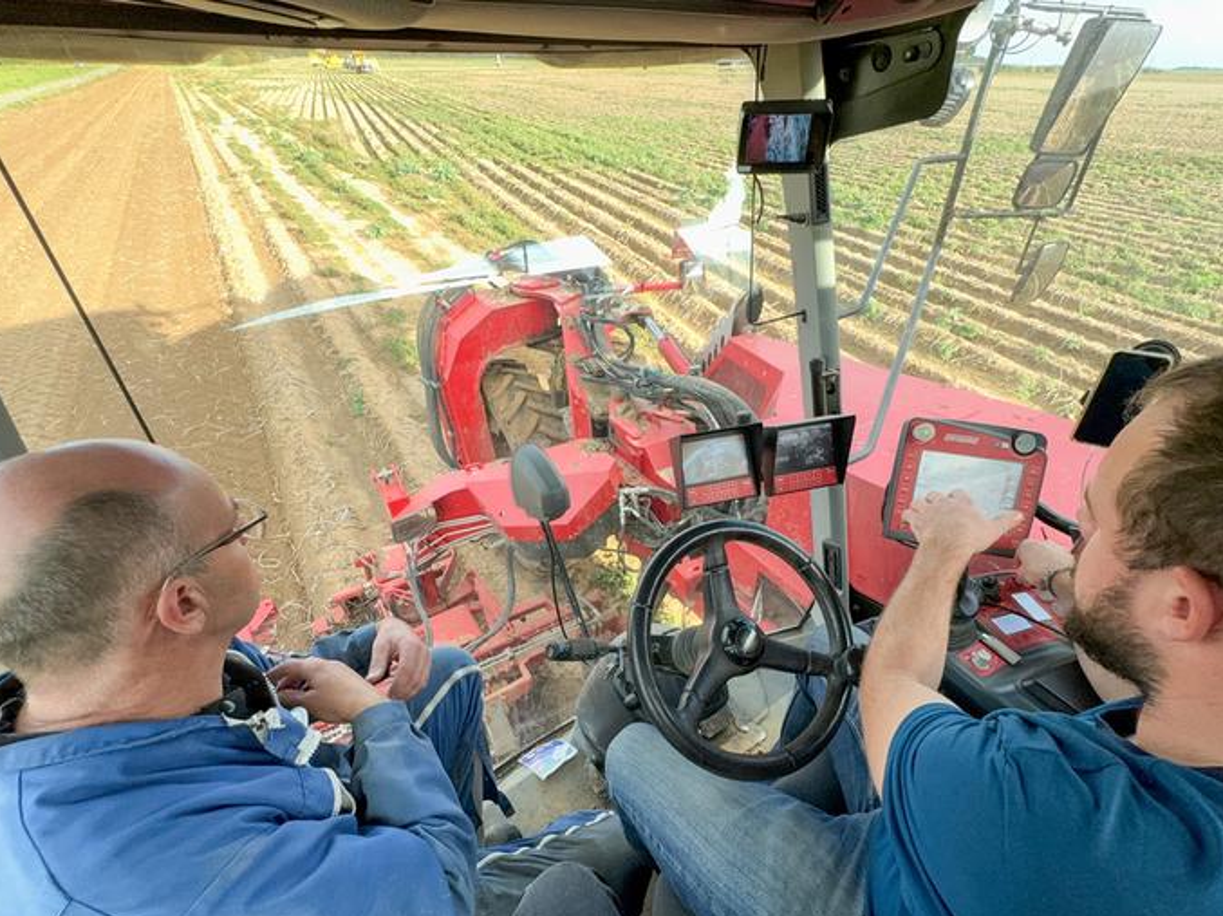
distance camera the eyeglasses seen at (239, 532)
about 86.5 cm
